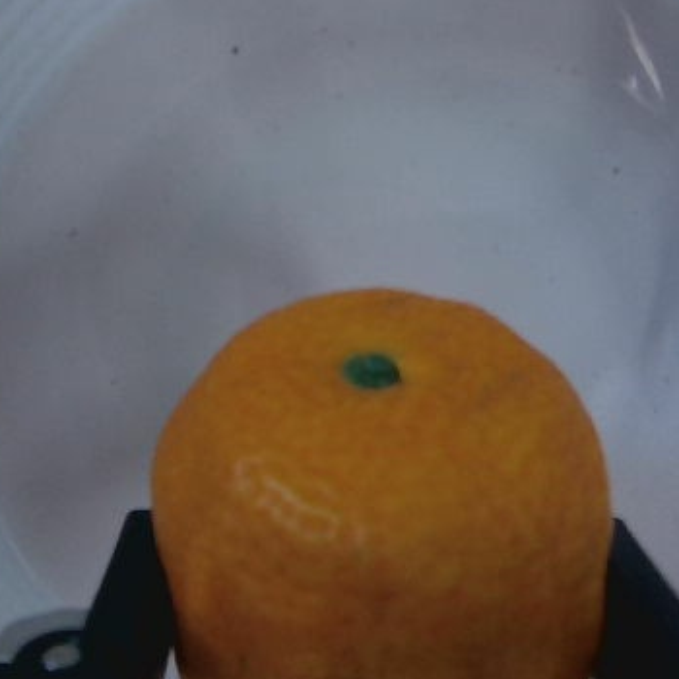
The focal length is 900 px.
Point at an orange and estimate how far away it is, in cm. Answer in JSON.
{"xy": [383, 515], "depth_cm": 10.9}
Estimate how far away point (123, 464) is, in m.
0.191
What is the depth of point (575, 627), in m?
0.119
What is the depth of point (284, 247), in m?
0.184
